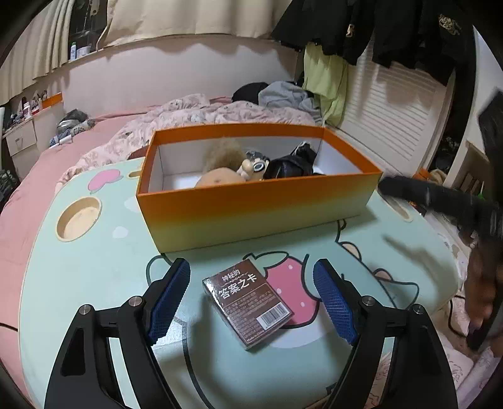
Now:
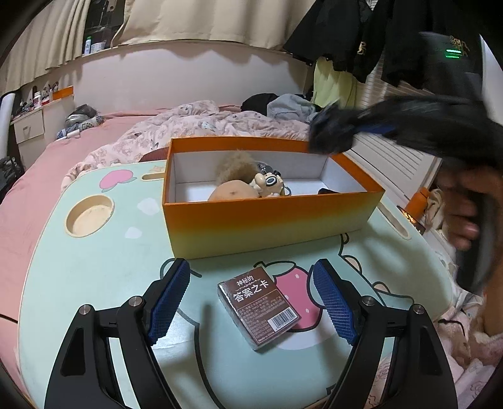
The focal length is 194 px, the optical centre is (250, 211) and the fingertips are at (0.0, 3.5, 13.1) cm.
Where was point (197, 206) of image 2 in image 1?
[174, 195]
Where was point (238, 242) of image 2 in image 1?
[223, 232]
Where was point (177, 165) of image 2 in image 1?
[163, 157]
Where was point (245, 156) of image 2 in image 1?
[232, 142]
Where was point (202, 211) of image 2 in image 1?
[180, 200]
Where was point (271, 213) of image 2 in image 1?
[257, 200]
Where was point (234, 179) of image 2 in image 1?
[220, 166]
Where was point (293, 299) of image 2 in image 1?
[286, 293]
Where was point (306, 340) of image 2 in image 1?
[303, 337]
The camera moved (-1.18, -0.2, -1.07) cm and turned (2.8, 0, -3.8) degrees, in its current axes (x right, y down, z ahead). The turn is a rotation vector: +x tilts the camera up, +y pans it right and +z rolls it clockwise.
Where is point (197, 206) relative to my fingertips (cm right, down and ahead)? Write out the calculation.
In image 1: (174, 195)
Lens distortion: too large to triangulate
Depth by eye ≈ 13.1 cm
Right of the camera = (x - centre x) * depth / focal length = (197 - 250) * 13.1 / 194 = -3.6 cm
Down from the camera = (y - centre y) * depth / focal length = (206 - 211) * 13.1 / 194 = -0.3 cm
From the fingertips = (right, down, depth) - fingertips = (-3.6, -0.3, 13.1) - (0.0, 3.5, 13.1) = (-3.6, -3.8, 0.0) cm
Between the fingers? no
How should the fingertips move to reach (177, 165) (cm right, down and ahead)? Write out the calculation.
In image 1: (163, 157)
Lens distortion: too large to triangulate
Depth by eye ≈ 23.7 cm
Right of the camera ≈ -9.6 cm
Down from the camera ≈ -6.0 cm
From the fingertips = (right, down, depth) - fingertips = (-9.6, -6.0, 23.7) - (0.0, 3.5, 13.1) = (-9.6, -9.5, 10.6) cm
Between the fingers? no
